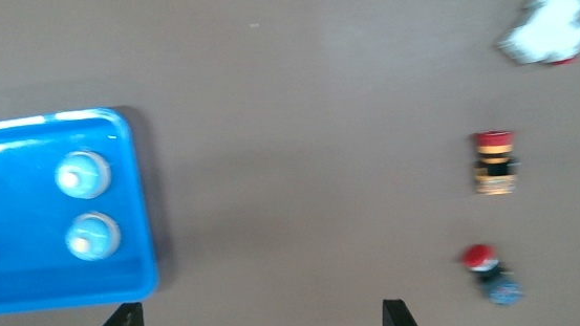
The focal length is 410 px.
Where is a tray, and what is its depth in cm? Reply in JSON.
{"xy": [20, 216], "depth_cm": 57.2}
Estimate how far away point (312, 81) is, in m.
0.52
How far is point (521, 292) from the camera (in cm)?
54.4
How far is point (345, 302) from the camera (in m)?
0.56
